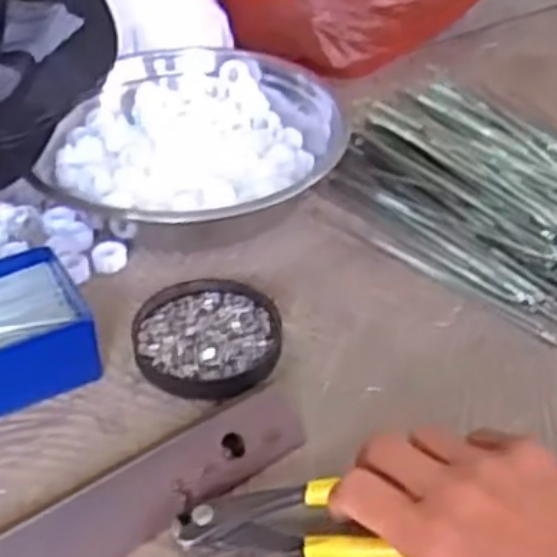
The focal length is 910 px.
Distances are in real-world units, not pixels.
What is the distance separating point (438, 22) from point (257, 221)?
0.328 m

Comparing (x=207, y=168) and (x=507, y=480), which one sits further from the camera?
(x=207, y=168)

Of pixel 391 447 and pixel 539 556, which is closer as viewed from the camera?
pixel 539 556

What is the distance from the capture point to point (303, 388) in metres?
0.509

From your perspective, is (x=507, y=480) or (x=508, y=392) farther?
(x=508, y=392)

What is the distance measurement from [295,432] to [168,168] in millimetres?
218

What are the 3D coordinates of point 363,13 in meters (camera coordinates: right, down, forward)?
(0.074, -0.230, 0.778)

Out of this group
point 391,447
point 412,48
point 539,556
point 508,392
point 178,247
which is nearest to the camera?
point 539,556

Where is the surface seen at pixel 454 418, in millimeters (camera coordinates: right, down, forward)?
(97, 77, 498)

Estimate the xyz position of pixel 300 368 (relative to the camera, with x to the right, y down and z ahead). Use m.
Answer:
(0.013, 0.051, 0.521)

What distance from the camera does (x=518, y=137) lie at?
653 mm

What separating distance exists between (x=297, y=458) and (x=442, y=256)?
20.0 cm

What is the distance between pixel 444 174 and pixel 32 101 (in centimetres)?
28.7

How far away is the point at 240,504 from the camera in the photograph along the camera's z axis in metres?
0.430

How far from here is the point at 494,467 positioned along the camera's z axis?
1.261ft

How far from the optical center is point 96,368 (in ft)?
1.654

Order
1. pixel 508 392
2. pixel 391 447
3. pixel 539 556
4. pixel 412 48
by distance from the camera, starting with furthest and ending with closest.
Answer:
pixel 412 48, pixel 508 392, pixel 391 447, pixel 539 556

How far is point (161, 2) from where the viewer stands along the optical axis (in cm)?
72.3

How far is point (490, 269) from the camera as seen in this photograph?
0.592 m

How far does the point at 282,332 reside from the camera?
1.773 ft

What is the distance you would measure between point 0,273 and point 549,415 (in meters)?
0.320

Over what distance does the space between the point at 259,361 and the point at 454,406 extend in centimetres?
11.2

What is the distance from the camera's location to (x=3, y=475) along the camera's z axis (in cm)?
46.6
